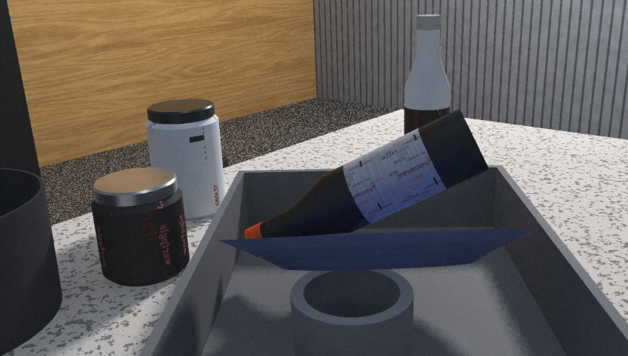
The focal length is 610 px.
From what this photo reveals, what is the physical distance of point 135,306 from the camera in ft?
1.867

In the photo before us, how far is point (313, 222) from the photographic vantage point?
1.822 feet

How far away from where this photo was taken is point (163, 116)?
72.0 cm

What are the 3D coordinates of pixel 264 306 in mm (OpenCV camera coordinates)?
(-46, 117, 554)

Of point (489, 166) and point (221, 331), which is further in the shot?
point (489, 166)

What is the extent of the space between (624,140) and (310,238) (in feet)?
2.772

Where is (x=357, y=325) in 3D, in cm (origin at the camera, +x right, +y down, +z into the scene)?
(3.1, 10.5, 43.2)

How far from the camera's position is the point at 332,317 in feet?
1.452

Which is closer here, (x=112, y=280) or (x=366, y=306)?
(x=366, y=306)

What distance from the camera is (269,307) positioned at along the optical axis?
552 millimetres

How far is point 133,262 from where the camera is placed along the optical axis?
1.939ft

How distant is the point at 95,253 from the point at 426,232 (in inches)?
17.95

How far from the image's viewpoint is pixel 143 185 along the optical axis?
1.945 ft

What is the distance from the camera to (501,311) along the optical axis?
1.738 feet

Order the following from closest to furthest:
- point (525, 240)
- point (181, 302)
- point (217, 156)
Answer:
1. point (181, 302)
2. point (525, 240)
3. point (217, 156)

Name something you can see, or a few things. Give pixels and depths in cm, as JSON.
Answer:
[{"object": "bottle", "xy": [382, 182], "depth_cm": 52.8}, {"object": "plate", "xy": [379, 249], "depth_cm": 37.4}, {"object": "jar", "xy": [140, 226], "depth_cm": 58.0}]

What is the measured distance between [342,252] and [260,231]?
208mm

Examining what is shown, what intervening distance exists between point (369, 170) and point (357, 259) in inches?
6.22
